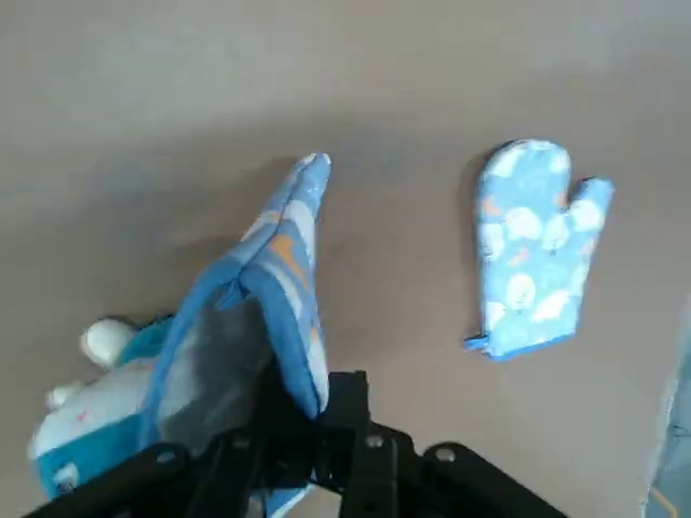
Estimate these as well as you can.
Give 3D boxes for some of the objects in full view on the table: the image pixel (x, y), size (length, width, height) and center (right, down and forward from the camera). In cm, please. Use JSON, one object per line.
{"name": "blue oven mitt", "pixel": [536, 248], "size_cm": [25.4, 16.9, 2.3], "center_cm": [22.1, -0.7, 48.2]}

